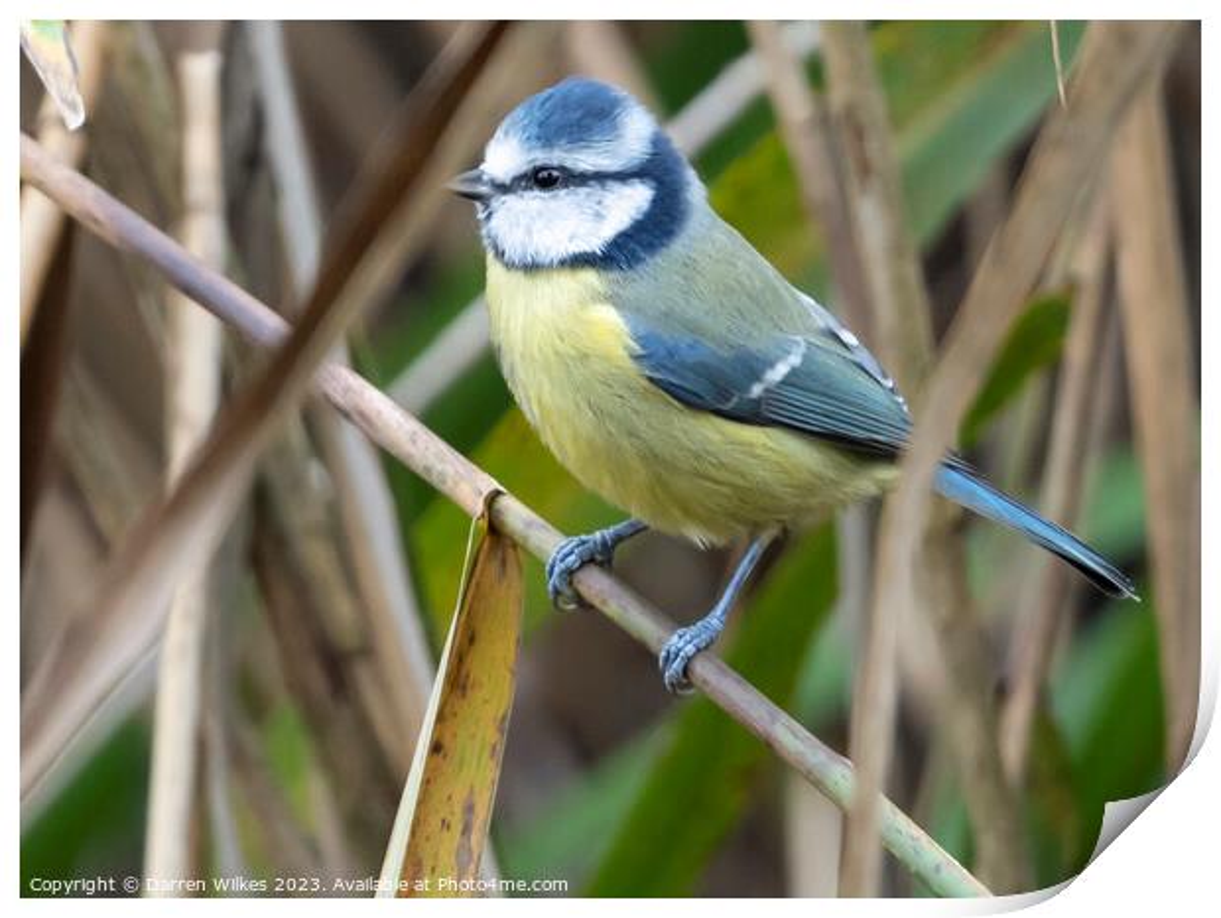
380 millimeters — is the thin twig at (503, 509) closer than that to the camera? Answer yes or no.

yes

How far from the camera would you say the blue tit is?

332 millimeters

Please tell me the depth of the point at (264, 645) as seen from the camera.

344 millimeters

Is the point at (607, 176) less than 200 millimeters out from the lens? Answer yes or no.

no

